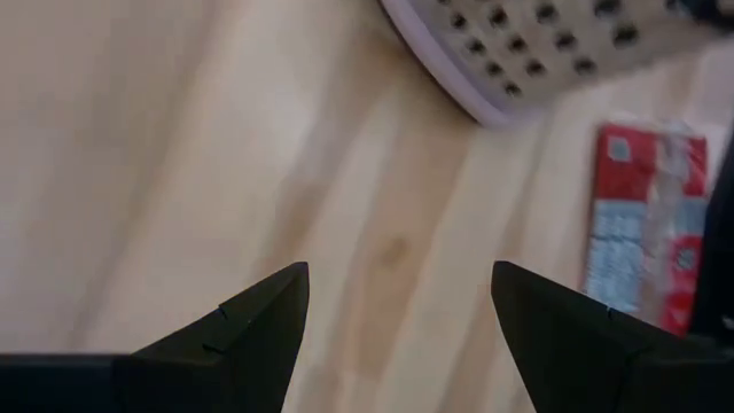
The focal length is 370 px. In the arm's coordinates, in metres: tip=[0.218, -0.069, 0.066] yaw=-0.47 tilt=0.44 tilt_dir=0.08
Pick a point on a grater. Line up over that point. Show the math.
Grater: pixel (508, 52)
Where the gripper would land: (330, 229)
Gap right in the picture: about 0.072 m
Gap up in the picture: about 0.081 m
Picture right, in the arm's axes = (cos(yaw), sin(yaw)) = (cos(-0.47), sin(-0.47)) = (0.892, -0.453)
Picture up, in the arm's axes = (-sin(yaw), cos(yaw)) = (0.453, 0.892)
Move = gap right * picture right + gap up * picture up = 0.072 * (0.892, -0.453) + 0.081 * (0.453, 0.892) = (0.101, 0.040) m
New position = tip + move = (0.218, -0.069) + (0.101, 0.040) = (0.319, -0.029) m
Length of the move = sqrt(0.101^2 + 0.040^2) = 0.109 m
Already lined up (within 0.02 m)? 0.109 >= 0.02, so no
